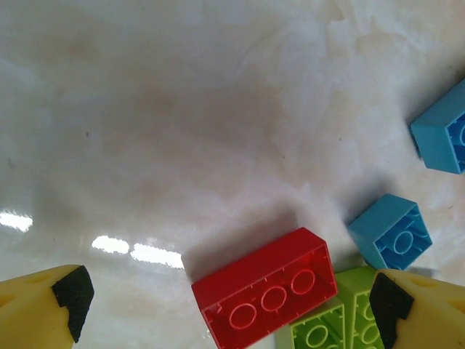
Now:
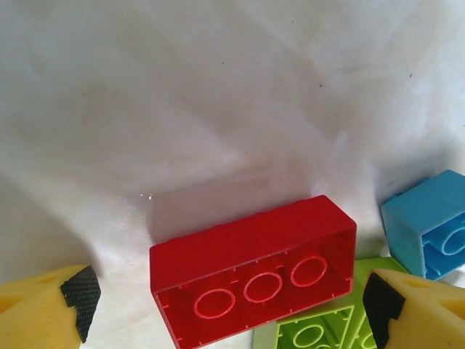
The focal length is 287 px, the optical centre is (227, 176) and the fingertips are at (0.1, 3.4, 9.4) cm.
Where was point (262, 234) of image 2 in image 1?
[265, 260]
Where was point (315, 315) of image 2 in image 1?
[317, 316]
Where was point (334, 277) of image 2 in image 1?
[322, 283]
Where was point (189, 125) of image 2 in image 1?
[205, 198]
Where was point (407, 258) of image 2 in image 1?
[375, 262]
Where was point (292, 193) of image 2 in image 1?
[281, 229]
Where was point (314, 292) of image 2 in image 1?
[311, 298]
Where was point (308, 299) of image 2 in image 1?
[308, 304]
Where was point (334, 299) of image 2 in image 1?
[327, 301]
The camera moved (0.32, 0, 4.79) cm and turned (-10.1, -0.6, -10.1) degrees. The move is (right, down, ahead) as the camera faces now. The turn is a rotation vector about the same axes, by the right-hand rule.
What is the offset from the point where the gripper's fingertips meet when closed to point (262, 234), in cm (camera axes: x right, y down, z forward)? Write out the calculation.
In image 1: (265, 260)
Lens distortion: small, but there's too little parallax to triangulate reliably
Estimated depth ~ 9.2 cm
Right of the camera = (x - centre x) * depth / focal length = (262 - 227) * 9.2 / 287 = 1.1 cm
Down from the camera = (y - centre y) * depth / focal length = (234 - 176) * 9.2 / 287 = 1.9 cm
From the fingertips = (right, down, depth) - fingertips = (1.1, 1.9, 9.2) - (0.1, 3.4, 9.4) = (1.0, -1.5, -0.2) cm
Between the fingers? maybe
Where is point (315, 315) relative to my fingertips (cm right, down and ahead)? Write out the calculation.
In image 1: (317, 316)
Lens distortion: small
Without the rotation = (317, 316) rotated by (10.1, 0.6, 10.1) degrees = (294, 271)
Parallax in y = 271 - 315 = -44 px
Pixels from centre = 271 - 176 = 95 px
Depth = (focal length * move down - pixels from centre * move ahead) / parallax = (287 * 0 - 95 * 4.79) / (-44) = (0 - 455.05) / (-44) = -455.05 / (-44) = 10.3 cm
Right of the camera = (x - centre x) * depth / focal length = (315 - 227) * 10.3 / 287 = 3.2 cm
Down from the camera = (y - centre y) * depth / focal length = (315 - 176) * 10.3 / 287 = 5.0 cm
From the fingertips = (right, down, depth) - fingertips = (3.2, 5.0, 10.3) - (0.1, 3.4, 9.4) = (3.1, 1.6, 0.9) cm
Between the fingers? no
